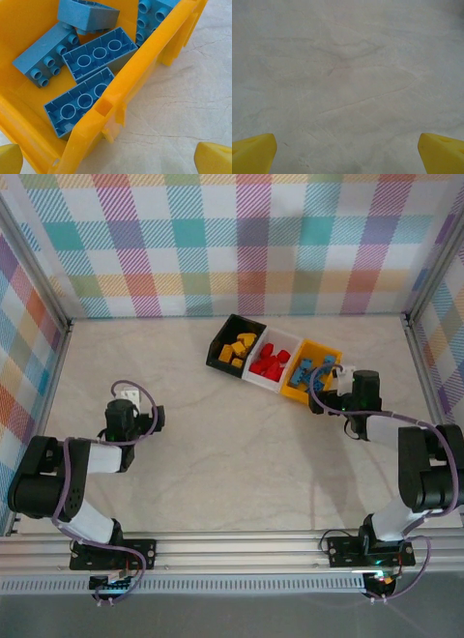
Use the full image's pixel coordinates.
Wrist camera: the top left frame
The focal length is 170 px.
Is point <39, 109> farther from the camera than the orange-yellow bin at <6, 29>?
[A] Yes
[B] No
A

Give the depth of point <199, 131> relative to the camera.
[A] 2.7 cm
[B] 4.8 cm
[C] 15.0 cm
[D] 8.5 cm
C

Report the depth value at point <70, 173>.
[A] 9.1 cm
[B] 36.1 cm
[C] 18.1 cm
A

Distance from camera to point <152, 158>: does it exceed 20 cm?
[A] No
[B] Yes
A

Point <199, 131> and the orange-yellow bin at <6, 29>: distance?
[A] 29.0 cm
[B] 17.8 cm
B

